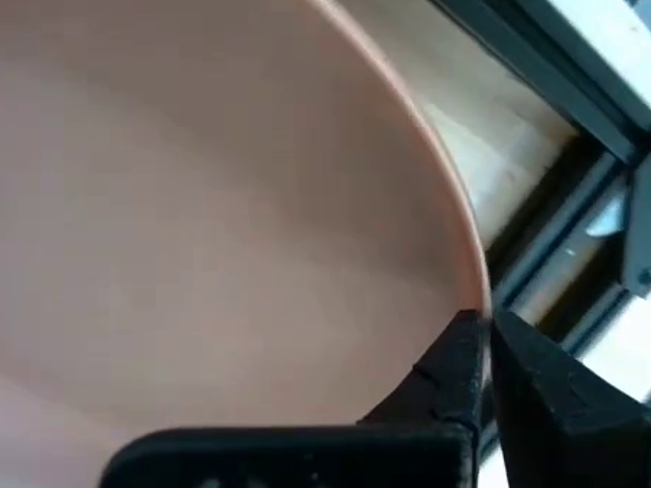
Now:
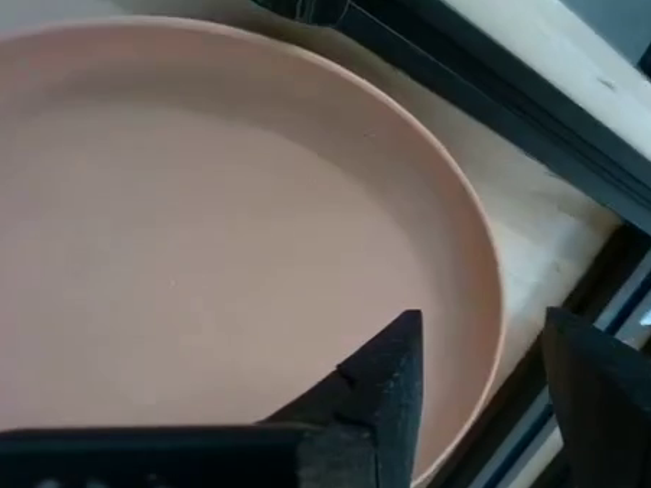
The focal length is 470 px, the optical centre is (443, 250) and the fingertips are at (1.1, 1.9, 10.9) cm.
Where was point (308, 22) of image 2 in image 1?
out of view
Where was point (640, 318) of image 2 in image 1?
[587, 227]
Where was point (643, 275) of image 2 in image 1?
[592, 184]
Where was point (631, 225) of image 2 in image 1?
[585, 132]
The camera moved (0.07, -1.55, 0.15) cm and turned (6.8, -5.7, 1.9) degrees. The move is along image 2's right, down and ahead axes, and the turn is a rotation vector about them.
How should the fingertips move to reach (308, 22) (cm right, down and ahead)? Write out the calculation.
In image 1: out of view, so can't triangulate
Depth by eye ≈ 11.3 cm
Right of the camera = (x − centre x) × depth / focal length = (308 − 443) × 11.3 / 470 = -3.2 cm
Down from the camera = (y − centre y) × depth / focal length = (22 − 250) × 11.3 / 470 = -5.5 cm
From the fingertips = (right, down, depth) − fingertips = (-3.2, -5.5, 11.3) − (1.1, 1.9, 10.9) = (-4.3, -7.4, 0.4) cm
Is that point where the fingertips would close? no
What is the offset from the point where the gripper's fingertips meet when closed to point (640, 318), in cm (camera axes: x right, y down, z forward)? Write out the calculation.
In image 1: (587, 227)
Lens distortion: small
With the camera's turn undone = (587, 227) rotated by (-6.8, 5.7, -1.9) degrees = (640, 277)
Shift in y = 277 − 318 = -41 px
Pixels from centre = 277 − 250 = 27 px
Depth = (focal length × move down − pixels from centre × move ahead) / shift = (470 × (-1.55) − 27 × 0.15) / (-41) = (-728.5 − 4.05) / (-41) = -732.55 / (-41) = 17.9 cm
Right of the camera = (x − centre x) × depth / focal length = (640 − 443) × 17.9 / 470 = 7.5 cm
Down from the camera = (y − centre y) × depth / focal length = (318 − 250) × 17.9 / 470 = 2.6 cm
From the fingertips = (right, down, depth) − fingertips = (7.5, 2.6, 17.9) − (1.1, 1.9, 10.9) = (6.4, 0.7, 7.0) cm
Is that point where the fingertips would close? no
